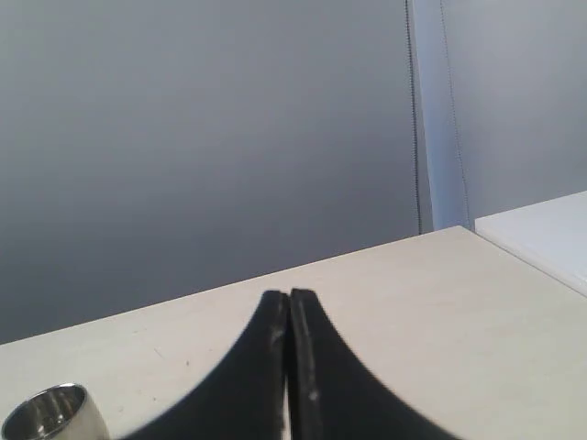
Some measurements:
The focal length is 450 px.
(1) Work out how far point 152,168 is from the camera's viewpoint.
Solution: About 89.2 centimeters.
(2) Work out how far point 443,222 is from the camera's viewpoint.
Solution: About 105.7 centimeters.
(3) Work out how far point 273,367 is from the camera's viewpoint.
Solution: About 8.0 centimeters.
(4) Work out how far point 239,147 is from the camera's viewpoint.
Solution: About 91.7 centimeters.
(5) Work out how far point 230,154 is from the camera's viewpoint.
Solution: About 91.7 centimeters.
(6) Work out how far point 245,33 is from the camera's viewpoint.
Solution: About 85.9 centimeters.
